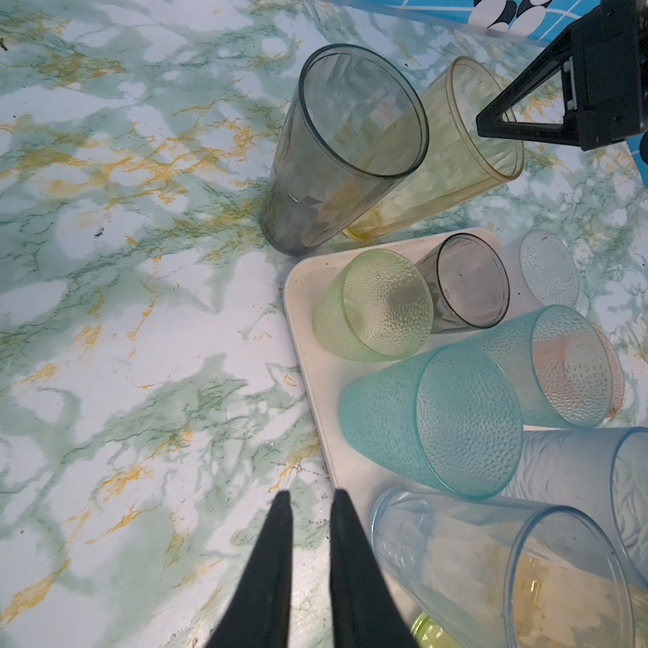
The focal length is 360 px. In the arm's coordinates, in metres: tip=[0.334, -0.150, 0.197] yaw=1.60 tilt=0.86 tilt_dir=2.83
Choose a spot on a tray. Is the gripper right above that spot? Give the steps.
Tray: pixel (308, 347)
Spot straight below the gripper: (210, 461)
Gap right in the image: about 0.071 m
Gap up in the image: about 0.080 m
Image right, in the arm's axes = (cos(yaw), sin(yaw)) = (cos(1.60), sin(1.60)) = (-0.029, 1.000)
Image up, in the arm's axes = (-sin(yaw), cos(yaw)) = (-1.000, -0.029)
Move = gap right * image right + gap up * image up = 0.071 * (-0.029, 1.000) + 0.080 * (-1.000, -0.029) = (-0.082, 0.069) m
Goal = tip + move = (0.334, -0.150) + (-0.082, 0.069) = (0.252, -0.081) m
Length of the move = sqrt((-0.082)^2 + 0.069^2) = 0.107 m
Lined up (within 0.02 m)? 0.107 >= 0.02, so no
